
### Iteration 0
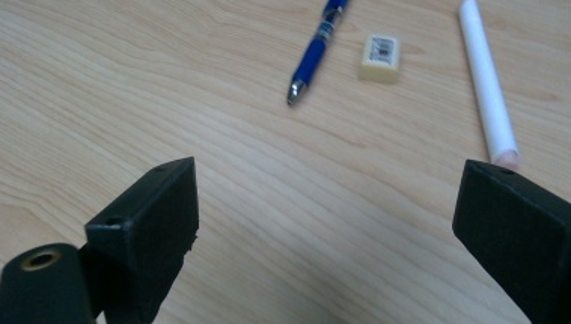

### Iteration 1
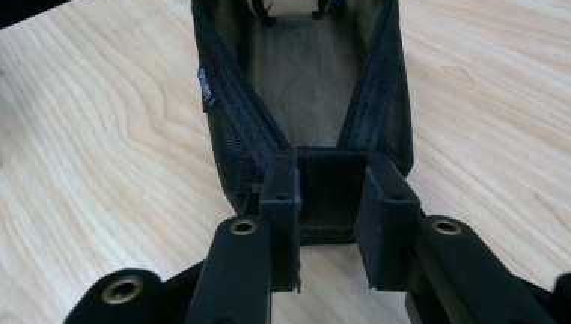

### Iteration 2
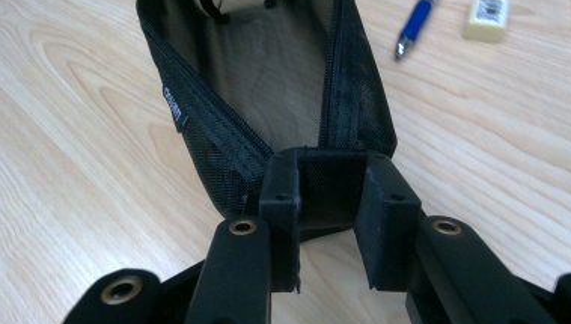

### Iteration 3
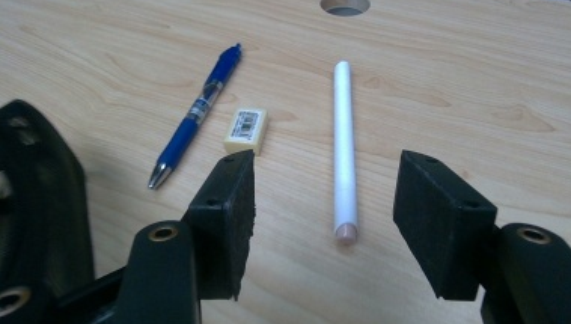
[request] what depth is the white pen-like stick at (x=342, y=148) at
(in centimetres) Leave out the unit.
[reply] 20.2
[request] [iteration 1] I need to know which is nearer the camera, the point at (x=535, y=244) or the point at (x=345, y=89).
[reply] point at (x=535, y=244)
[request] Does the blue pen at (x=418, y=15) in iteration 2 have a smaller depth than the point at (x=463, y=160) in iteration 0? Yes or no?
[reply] No.
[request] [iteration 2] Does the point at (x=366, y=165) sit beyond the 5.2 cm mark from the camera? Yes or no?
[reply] Yes.
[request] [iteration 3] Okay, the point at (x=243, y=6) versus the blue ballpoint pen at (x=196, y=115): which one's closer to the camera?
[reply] blue ballpoint pen at (x=196, y=115)
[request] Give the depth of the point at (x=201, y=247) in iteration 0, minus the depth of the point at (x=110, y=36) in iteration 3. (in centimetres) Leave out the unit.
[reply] -16.4
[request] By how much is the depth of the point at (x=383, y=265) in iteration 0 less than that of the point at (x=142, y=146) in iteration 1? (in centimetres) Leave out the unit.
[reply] 5.9
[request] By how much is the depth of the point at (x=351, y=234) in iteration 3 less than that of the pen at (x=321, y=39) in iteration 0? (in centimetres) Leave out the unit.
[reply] 4.4
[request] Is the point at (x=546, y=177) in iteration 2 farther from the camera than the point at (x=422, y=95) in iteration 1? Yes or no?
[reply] No.
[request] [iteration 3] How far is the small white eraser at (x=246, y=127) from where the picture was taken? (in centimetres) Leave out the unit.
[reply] 21.3
